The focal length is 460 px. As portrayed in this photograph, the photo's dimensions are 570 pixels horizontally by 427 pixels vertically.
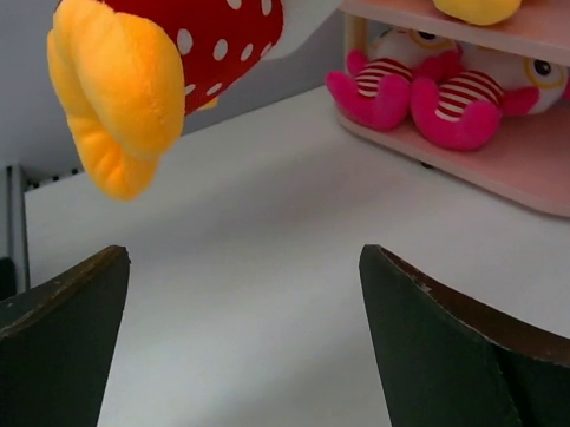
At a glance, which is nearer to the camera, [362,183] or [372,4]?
[372,4]

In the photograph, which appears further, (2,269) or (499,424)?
(2,269)

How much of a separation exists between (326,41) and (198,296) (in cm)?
50.2

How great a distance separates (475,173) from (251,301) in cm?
28.9

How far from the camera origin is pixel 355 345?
428 millimetres

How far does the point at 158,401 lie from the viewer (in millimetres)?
406

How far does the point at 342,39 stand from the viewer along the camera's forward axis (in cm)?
78.4

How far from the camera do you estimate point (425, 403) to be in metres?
0.10

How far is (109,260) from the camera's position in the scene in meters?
0.13

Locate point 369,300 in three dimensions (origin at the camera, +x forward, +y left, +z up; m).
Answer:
(0.146, -0.026, -0.027)

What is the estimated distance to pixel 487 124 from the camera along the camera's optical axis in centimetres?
50.8

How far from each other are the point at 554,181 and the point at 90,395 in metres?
0.53

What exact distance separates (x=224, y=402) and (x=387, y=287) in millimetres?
318

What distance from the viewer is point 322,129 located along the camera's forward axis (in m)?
0.67

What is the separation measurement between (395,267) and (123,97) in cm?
9.6

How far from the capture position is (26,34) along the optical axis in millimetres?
576

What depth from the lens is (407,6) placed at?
47.6cm

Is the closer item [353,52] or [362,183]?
[362,183]

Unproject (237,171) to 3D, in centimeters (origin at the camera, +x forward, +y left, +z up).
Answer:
(62.0, 6.4, 5.7)

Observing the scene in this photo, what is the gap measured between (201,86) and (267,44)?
0.140ft

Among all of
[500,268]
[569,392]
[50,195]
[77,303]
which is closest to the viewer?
[569,392]

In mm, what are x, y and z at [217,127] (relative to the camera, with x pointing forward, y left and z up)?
(697, 103, 131)

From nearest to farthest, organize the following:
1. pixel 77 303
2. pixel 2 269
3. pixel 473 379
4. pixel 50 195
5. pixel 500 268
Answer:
pixel 473 379
pixel 77 303
pixel 500 268
pixel 2 269
pixel 50 195
